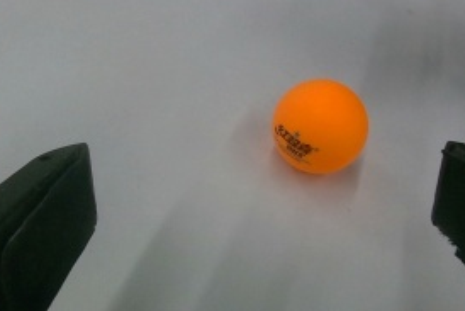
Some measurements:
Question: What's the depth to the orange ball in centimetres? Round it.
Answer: Approx. 14 cm

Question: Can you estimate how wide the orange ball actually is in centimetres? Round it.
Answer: Approx. 4 cm

